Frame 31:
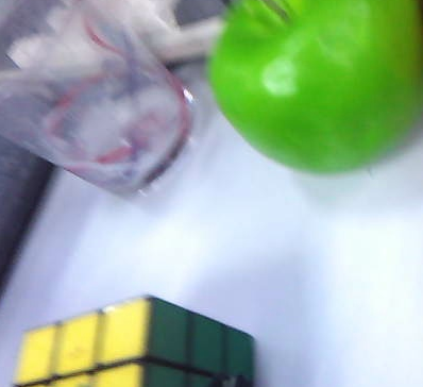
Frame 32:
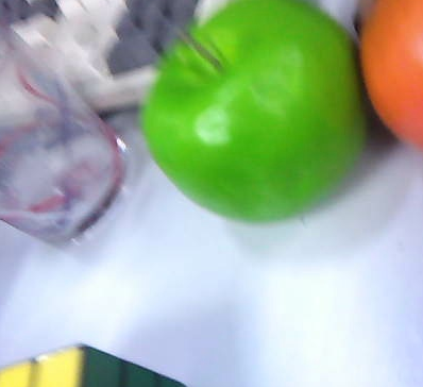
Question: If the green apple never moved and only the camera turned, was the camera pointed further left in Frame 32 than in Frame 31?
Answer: no

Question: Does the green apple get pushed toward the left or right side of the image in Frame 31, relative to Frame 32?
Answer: right

